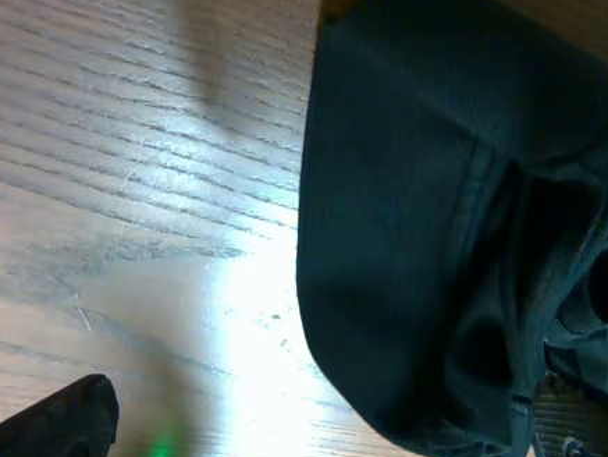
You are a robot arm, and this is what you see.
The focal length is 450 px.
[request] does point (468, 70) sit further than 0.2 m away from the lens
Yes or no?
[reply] No
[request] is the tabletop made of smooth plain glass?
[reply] no, the surface has a wood grain pattern.
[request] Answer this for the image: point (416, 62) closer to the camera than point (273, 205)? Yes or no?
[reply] Yes
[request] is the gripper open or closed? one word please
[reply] open
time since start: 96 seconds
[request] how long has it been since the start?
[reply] it's been 96 seconds since the start.
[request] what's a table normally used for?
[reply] putting things on
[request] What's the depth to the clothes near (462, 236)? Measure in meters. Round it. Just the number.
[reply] 0.17
